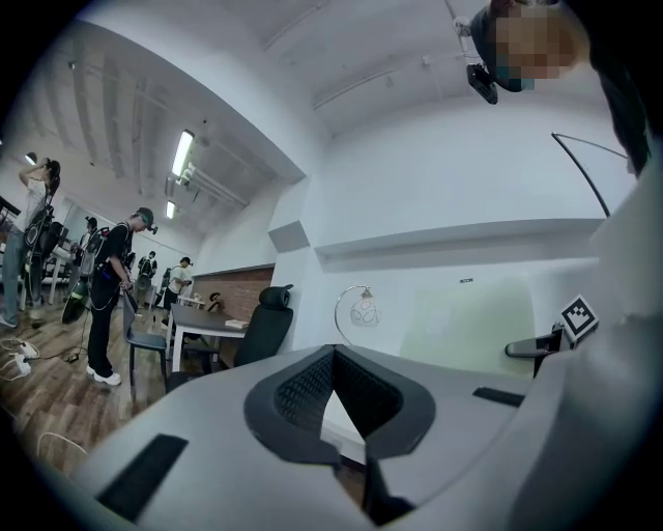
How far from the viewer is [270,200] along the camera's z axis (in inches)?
82.79

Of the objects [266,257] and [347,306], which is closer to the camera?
[347,306]

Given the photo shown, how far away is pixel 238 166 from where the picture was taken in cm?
217.1

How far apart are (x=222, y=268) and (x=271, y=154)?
6.997ft

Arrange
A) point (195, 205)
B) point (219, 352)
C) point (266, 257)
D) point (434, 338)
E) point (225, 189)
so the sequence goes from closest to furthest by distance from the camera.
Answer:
point (434, 338) < point (219, 352) < point (266, 257) < point (225, 189) < point (195, 205)

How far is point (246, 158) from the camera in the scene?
2.043 metres

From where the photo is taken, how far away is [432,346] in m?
0.659

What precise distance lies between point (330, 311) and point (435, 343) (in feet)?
2.226

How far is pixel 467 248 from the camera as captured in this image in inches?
27.35

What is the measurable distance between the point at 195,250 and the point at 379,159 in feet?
19.593

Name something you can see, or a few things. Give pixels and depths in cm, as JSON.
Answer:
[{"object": "folder", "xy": [465, 320], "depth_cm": 60.7}]

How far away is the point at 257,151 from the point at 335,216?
2.827 feet

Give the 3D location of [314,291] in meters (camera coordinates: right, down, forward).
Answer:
(-0.125, 0.194, 1.120)

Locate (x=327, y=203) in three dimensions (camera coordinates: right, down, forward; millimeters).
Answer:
(-31, -504, 1229)

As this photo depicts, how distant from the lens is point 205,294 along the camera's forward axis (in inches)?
118.46

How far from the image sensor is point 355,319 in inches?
24.95

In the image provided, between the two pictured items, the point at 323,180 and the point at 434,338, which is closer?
the point at 434,338

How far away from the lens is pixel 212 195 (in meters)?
2.575
